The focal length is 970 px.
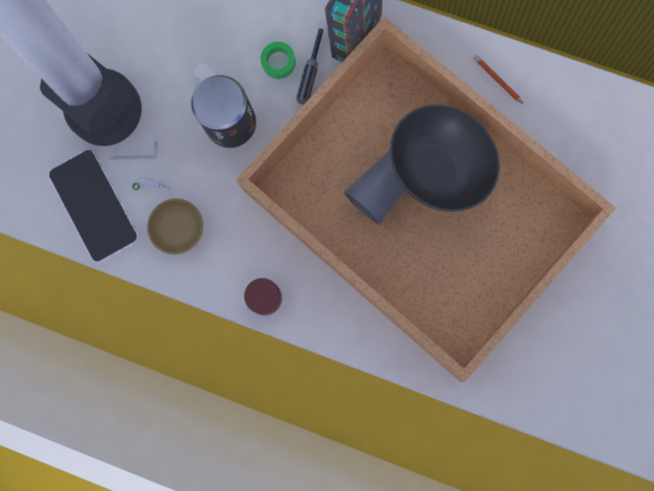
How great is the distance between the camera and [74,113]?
4.172 ft

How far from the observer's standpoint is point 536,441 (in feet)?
6.991

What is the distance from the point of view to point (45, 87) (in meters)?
1.275

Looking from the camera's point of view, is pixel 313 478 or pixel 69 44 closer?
pixel 69 44

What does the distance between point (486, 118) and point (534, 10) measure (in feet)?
2.893

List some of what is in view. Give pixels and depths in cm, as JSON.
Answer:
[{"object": "can", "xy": [223, 111], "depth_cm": 126.8}, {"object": "pencil", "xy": [497, 78], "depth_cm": 136.0}, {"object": "box", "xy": [351, 22], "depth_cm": 120.8}]

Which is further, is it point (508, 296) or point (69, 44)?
point (508, 296)

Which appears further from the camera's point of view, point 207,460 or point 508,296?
point 508,296

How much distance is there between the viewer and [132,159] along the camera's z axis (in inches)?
54.32

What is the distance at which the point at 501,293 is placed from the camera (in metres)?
1.322

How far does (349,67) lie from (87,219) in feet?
1.387

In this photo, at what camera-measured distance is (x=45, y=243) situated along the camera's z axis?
1369mm

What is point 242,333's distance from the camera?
2199mm

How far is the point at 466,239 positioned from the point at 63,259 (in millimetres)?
1214

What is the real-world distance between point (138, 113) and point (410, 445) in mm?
1094

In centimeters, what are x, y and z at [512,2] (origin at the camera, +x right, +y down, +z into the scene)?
(40.1, -52.5, 209.2)

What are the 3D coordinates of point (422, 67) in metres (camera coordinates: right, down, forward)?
(0.132, -0.244, 1.333)

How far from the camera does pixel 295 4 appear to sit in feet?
4.591
